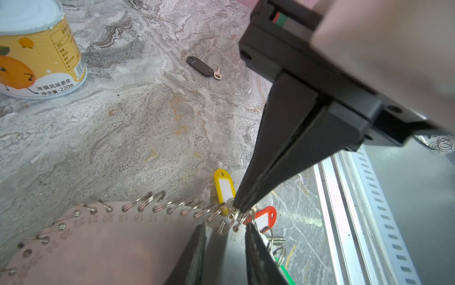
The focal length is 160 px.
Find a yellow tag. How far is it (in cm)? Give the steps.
Pixel: (223, 180)
Endpoints: (221, 169), (227, 200)
Size in pixels = sqrt((227 - 221)^2 + (200 - 169)^2) = 32 px
Real size ≈ 3.0 cm
Depth = focal length * real size / size in pixels = 160 * 3.0 / 32 = 15.0 cm
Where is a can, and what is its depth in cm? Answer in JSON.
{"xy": [43, 68], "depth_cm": 13.9}
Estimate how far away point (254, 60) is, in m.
0.09
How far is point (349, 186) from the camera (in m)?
0.24
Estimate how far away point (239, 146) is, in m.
0.21
